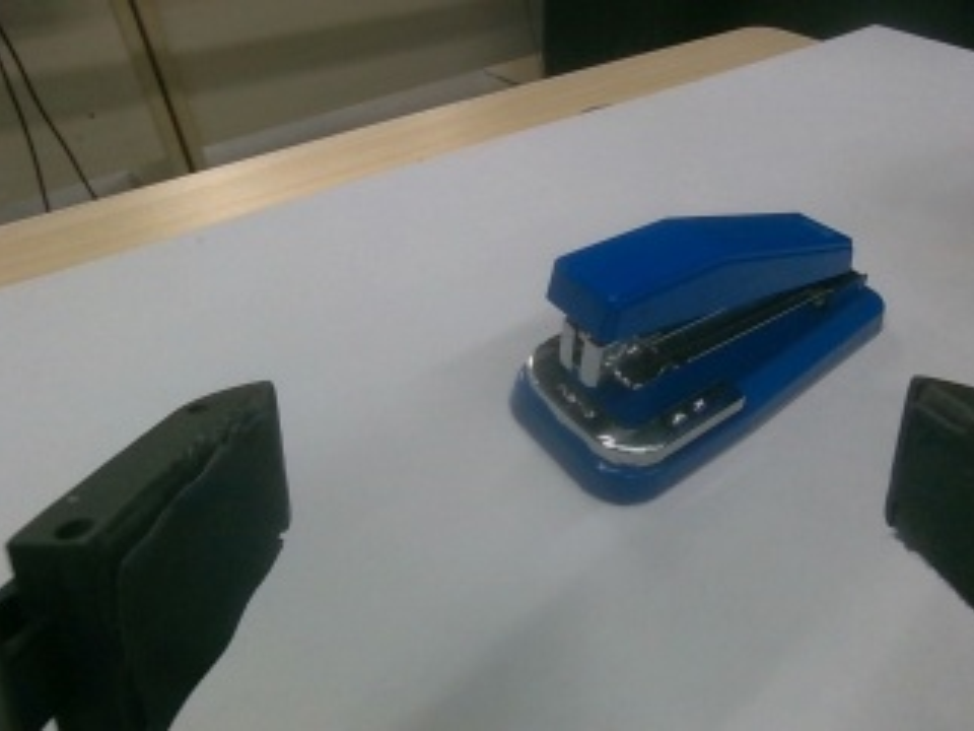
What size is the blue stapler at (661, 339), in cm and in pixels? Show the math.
Physical size ~ 11.5 cm
Edge pixels: (531, 431), (822, 226)
Apparent size = sqrt((822 - 531)**2 + (431 - 226)**2) = 356 px
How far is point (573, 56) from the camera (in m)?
1.305
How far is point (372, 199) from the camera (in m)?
0.298
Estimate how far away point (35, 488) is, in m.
0.181
